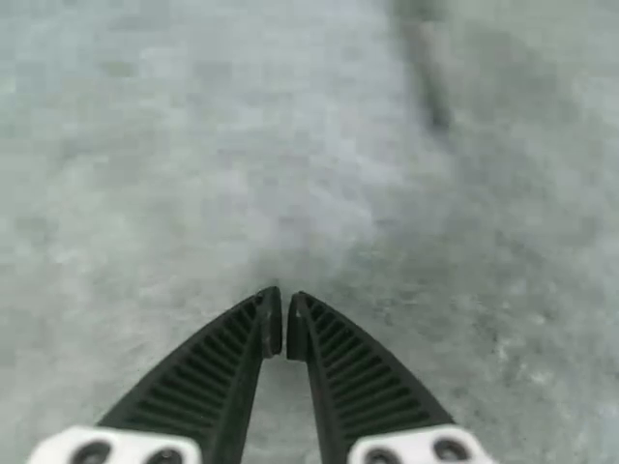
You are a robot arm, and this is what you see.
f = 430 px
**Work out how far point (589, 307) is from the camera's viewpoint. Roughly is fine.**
approximately 14 cm

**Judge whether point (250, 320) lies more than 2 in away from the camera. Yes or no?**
yes

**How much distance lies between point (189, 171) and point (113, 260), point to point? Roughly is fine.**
approximately 3 cm

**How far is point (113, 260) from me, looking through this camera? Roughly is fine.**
approximately 12 cm

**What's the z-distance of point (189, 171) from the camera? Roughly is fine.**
approximately 12 cm

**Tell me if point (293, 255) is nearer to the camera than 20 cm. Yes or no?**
yes

